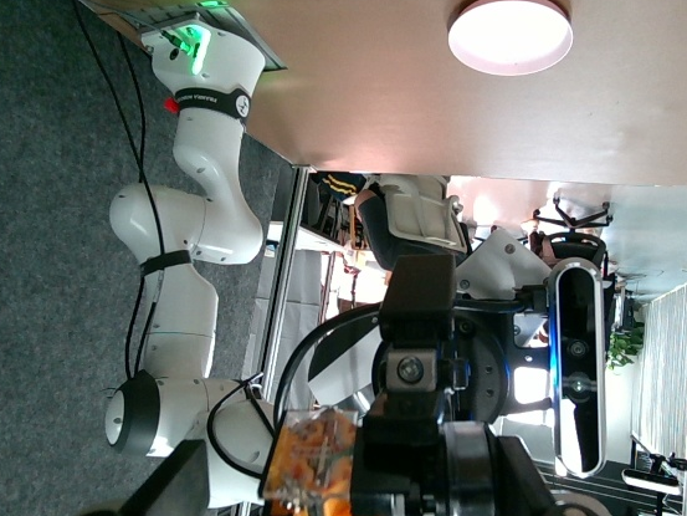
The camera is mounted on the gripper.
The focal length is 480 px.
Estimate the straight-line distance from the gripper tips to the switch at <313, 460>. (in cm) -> 1.8
